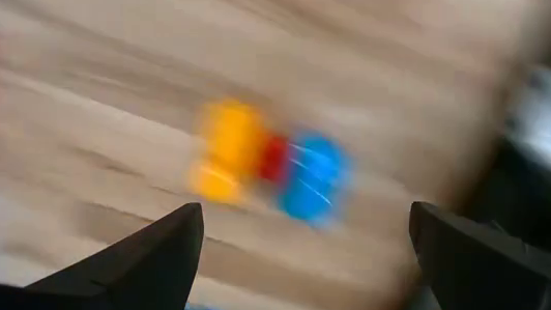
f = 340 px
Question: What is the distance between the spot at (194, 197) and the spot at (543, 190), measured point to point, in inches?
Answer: approximately 10.0 in

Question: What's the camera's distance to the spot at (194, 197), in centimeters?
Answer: approximately 29.0 cm

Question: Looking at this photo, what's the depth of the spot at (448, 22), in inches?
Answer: approximately 9.2 in

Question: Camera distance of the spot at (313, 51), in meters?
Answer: approximately 0.247 m

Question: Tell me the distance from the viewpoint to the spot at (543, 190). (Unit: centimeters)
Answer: approximately 21.0 cm

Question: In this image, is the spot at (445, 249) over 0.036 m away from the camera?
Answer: yes

